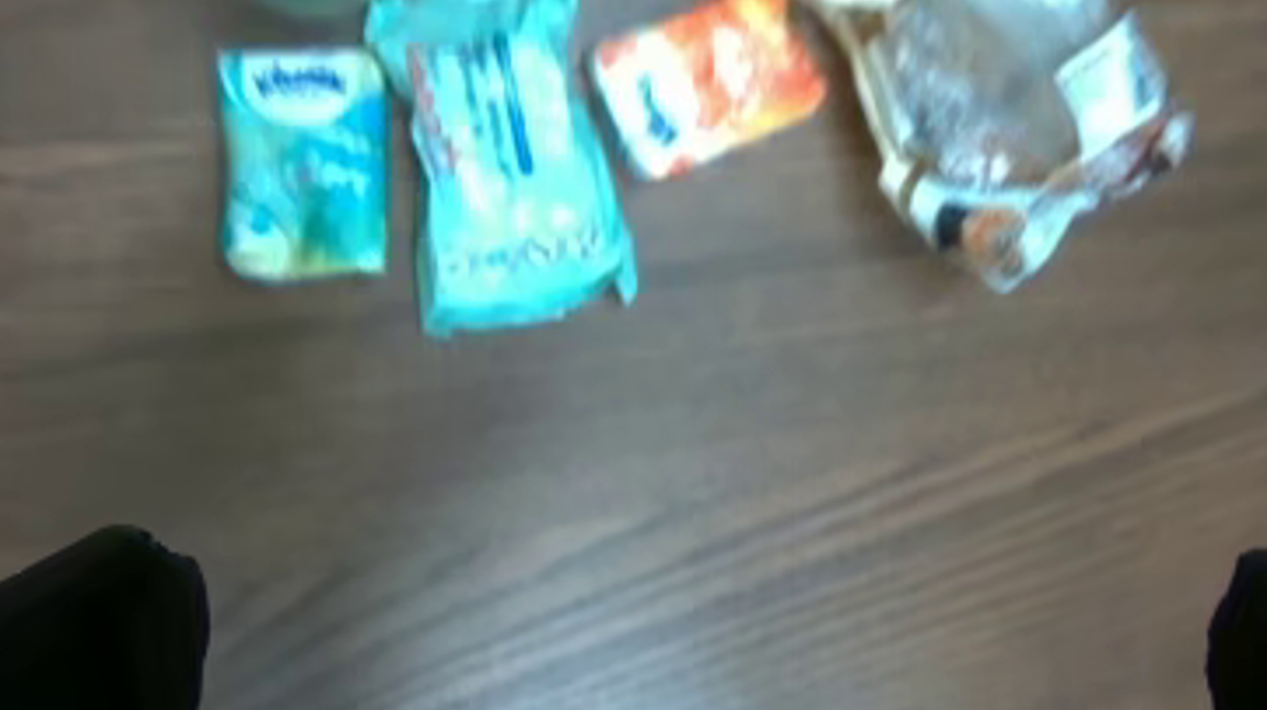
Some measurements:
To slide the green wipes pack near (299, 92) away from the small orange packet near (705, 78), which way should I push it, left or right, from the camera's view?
Left.
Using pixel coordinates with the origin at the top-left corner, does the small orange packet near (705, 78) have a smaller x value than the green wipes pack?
No.
